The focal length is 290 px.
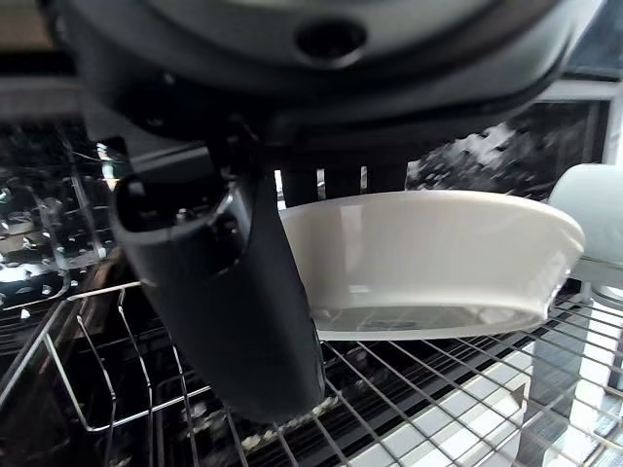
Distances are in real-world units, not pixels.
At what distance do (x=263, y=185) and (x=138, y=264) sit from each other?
3.2 cm

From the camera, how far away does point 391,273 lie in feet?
0.322

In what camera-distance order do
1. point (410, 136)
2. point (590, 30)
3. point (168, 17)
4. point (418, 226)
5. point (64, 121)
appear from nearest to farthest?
point (168, 17) < point (410, 136) < point (418, 226) < point (64, 121) < point (590, 30)

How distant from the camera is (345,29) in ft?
0.151

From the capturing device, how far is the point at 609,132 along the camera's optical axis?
0.335 meters

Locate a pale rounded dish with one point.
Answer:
(594, 209)

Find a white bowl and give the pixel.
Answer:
(428, 263)

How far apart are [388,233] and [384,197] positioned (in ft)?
0.040

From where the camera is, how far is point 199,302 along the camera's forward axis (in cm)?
6.5

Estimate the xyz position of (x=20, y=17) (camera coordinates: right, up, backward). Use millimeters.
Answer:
(-81, 64, -80)

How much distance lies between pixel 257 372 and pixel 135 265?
0.144ft

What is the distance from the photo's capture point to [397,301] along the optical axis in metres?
0.098

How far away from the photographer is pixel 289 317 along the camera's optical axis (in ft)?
0.263

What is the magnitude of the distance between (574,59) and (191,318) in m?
0.402

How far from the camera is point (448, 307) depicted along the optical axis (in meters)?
0.100

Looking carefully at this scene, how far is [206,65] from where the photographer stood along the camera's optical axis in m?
0.048

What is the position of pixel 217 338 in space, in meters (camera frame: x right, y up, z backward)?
(-0.023, -0.024, -0.073)

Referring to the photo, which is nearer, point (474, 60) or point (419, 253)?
point (474, 60)

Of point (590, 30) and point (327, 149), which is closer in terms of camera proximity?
point (327, 149)
